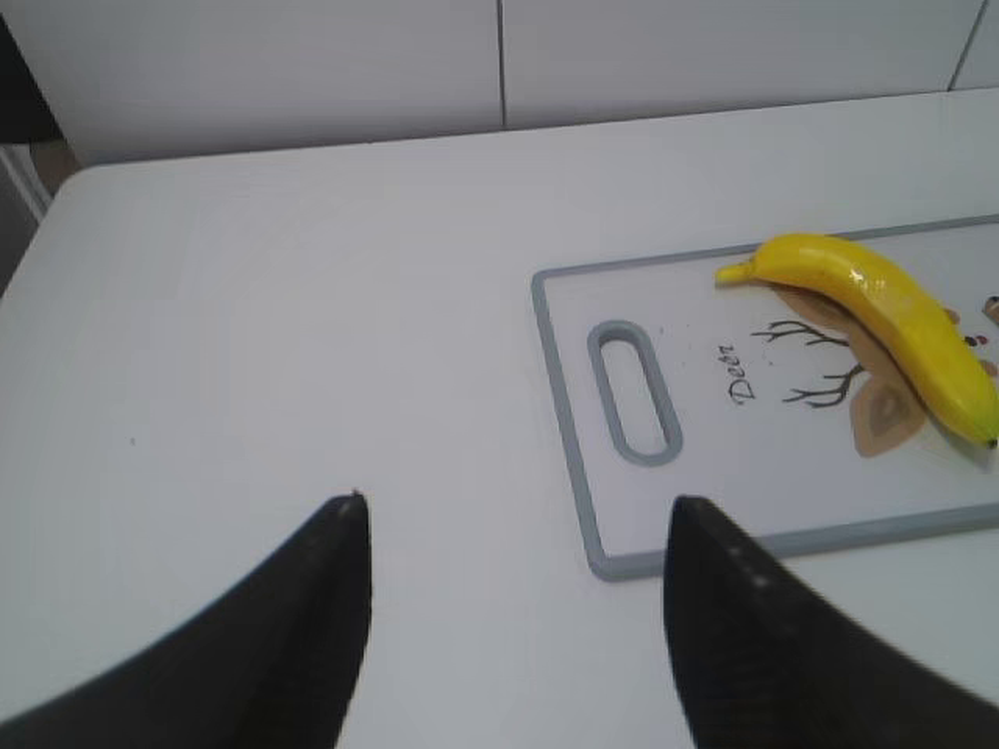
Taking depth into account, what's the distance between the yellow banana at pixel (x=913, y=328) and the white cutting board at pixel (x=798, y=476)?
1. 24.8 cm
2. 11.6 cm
2
